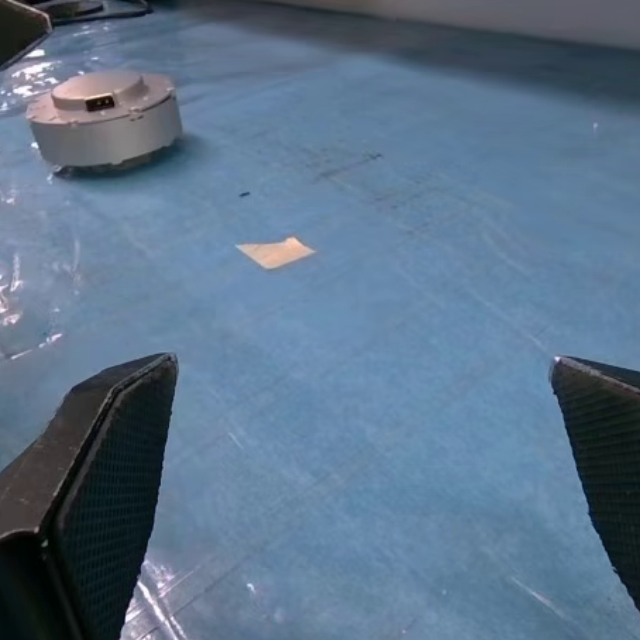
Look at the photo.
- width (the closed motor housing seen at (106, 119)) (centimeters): 8.8
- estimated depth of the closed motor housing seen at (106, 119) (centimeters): 31.6
